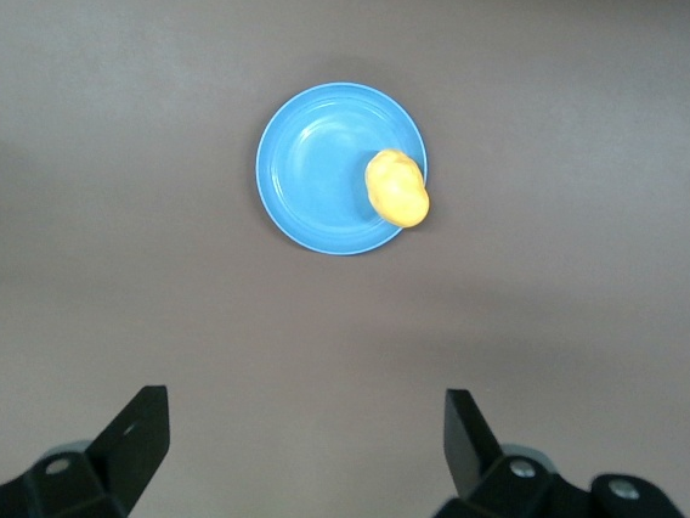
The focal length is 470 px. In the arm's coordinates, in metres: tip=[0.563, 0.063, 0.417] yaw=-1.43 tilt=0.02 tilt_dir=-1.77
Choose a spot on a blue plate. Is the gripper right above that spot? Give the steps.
Blue plate: pixel (321, 140)
Going straight down, the gripper lands at: (322, 236)
Offset right in the picture ≈ 0.000 m
Offset up in the picture ≈ 0.114 m
Picture right, in the arm's axes = (cos(yaw), sin(yaw)) = (cos(-1.43), sin(-1.43)) = (0.140, -0.990)
Picture up, in the arm's axes = (-sin(yaw), cos(yaw)) = (0.990, 0.140)
Move = offset right × picture right + offset up × picture up = 0.000 × (0.140, -0.990) + 0.114 × (0.990, 0.140) = (0.113, 0.016) m
Target = tip + move = (0.563, 0.063) + (0.113, 0.016) = (0.676, 0.079) m
Length of the move = √(0.113² + 0.016²) = 0.114 m
Lined up (within 0.02 m)? 0.114 ≥ 0.02, so no
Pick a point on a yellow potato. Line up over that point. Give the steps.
Yellow potato: pixel (394, 178)
Going straight down, the gripper lands at: (322, 236)
Offset right in the picture ≈ 0.079 m
Offset up in the picture ≈ 0.069 m
Picture right, in the arm's axes = (cos(yaw), sin(yaw)) = (cos(-1.43), sin(-1.43)) = (0.140, -0.990)
Picture up, in the arm's axes = (-sin(yaw), cos(yaw)) = (0.990, 0.140)
Move = offset right × picture right + offset up × picture up = 0.079 × (0.140, -0.990) + 0.069 × (0.990, 0.140) = (0.079, -0.069) m
Target = tip + move = (0.563, 0.063) + (0.079, -0.069) = (0.642, -0.006) m
Length of the move = √(0.079² + (-0.069)²) = 0.105 m
Lined up already (within 0.02 m)? 0.105 ≥ 0.02, so no
